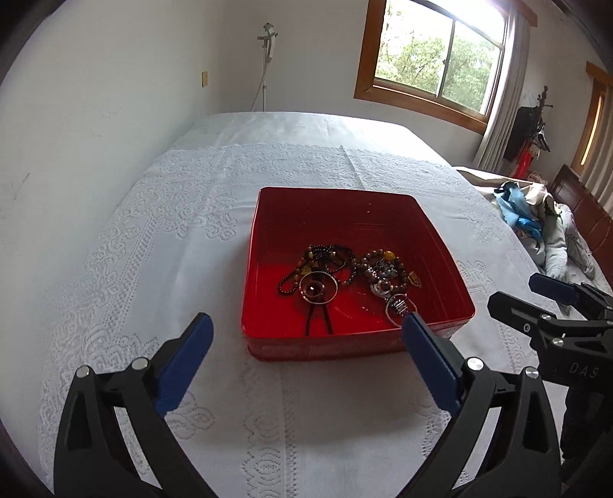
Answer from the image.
Which is nearer in depth, point column 240, row 183 or point column 226, row 302? Tell me briefly.
Answer: It looks like point column 226, row 302 is nearer.
Find the depth of point column 106, row 282. (in meters) Round it. Tell me briefly.
Answer: Roughly 0.27 m.
What depth would a depth sensor at the camera report for point column 203, row 62? (in meters) Round it. Tell me briefly.
Answer: It's about 0.81 m away.
